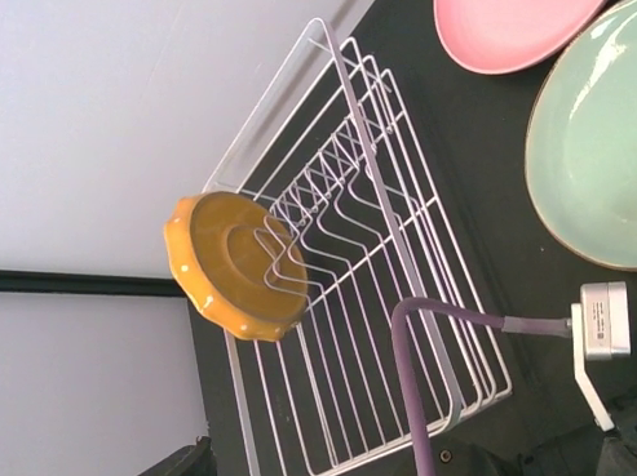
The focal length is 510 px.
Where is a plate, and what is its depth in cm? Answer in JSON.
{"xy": [238, 266], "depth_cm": 55.7}
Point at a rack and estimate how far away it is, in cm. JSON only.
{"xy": [374, 370], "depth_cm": 57.2}
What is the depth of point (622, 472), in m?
0.083
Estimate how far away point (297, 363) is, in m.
0.692
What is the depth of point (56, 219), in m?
0.777
